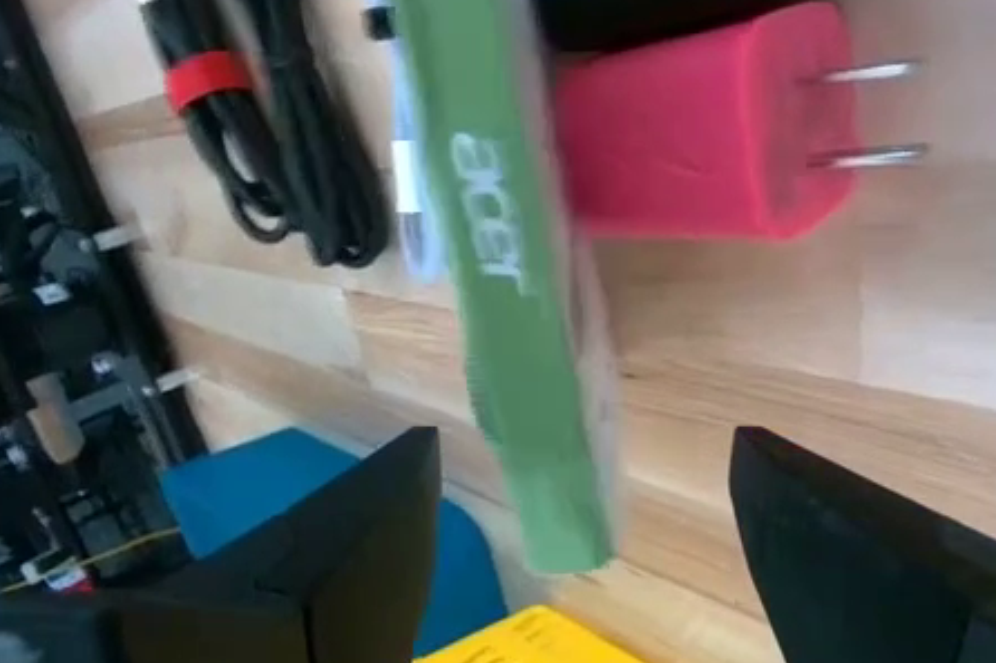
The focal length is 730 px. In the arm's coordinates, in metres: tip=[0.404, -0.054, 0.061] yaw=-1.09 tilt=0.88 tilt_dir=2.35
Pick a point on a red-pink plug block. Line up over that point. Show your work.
Red-pink plug block: pixel (711, 117)
Going straight down, the gripper lands at: (592, 461)
Error right in the picture ≈ -0.007 m, after correcting for the viewing angle (in raw pixels, the point is right of the landing spot)
Error up in the picture ≈ 0.044 m
Picture right, in the arm's axes = (cos(yaw), sin(yaw)) = (cos(-1.09), sin(-1.09)) = (0.462, -0.887)
Picture up, in the arm's axes = (-sin(yaw), cos(yaw)) = (0.887, 0.462)
Move = error right × picture right + error up × picture up = -0.007 × (0.462, -0.887) + 0.044 × (0.887, 0.462) = (0.036, 0.027) m
Goal = tip + move = (0.404, -0.054) + (0.036, 0.027) = (0.440, -0.027) m
Distance to move = √(0.036² + 0.027²) = 0.045 m
Lined up before the move (within 0.02 m)? 0.045 ≥ 0.02, so no
